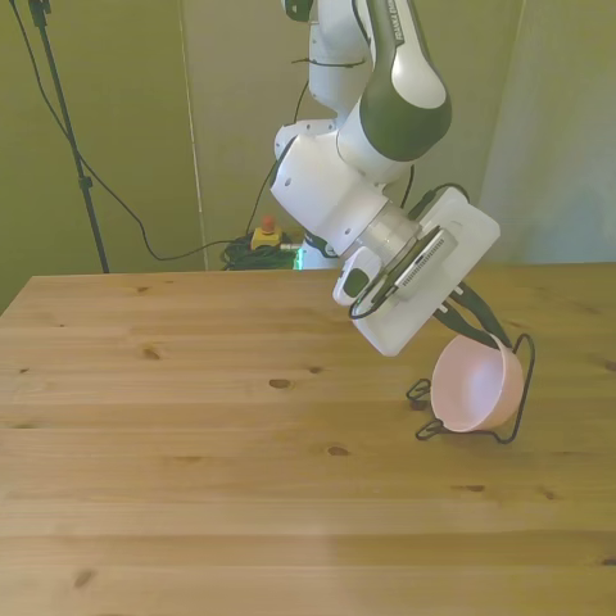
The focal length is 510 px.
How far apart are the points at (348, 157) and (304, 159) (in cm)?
6.0
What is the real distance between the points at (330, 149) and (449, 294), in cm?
22.1
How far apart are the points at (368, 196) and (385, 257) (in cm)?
7.1
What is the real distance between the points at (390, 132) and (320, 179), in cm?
8.6
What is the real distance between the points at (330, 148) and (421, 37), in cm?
15.2
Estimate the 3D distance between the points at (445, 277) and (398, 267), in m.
0.06
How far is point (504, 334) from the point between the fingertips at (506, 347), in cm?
2.0
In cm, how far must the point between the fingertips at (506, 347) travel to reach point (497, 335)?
2.1
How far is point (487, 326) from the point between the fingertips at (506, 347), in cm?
3.8
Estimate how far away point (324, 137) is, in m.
0.61
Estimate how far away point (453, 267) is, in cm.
57.8
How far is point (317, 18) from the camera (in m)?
0.71
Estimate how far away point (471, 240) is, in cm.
57.5
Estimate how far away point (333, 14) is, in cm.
66.2
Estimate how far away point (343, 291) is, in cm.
57.7
